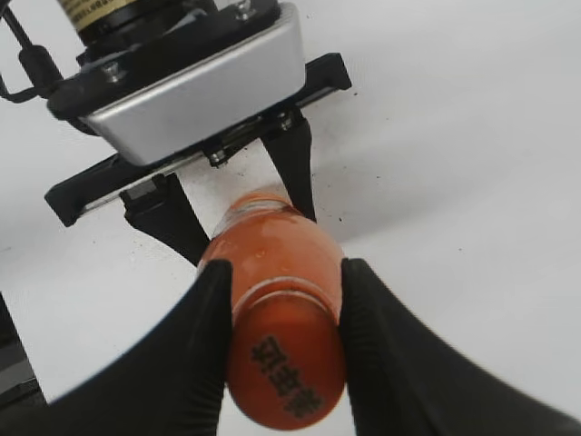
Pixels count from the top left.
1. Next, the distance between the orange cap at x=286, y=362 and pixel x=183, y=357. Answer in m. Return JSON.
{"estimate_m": 0.035}
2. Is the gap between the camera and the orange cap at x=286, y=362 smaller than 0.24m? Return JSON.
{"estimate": true}
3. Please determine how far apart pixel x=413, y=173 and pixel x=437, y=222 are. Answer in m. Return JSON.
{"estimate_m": 0.044}
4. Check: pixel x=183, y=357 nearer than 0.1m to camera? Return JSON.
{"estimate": true}
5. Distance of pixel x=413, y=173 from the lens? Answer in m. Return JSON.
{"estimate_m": 0.355}
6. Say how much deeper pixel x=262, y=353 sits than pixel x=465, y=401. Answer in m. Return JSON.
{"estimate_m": 0.042}
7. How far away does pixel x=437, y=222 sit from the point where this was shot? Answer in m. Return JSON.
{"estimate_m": 0.359}
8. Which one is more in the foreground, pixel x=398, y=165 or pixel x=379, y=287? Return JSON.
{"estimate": "pixel x=379, y=287"}
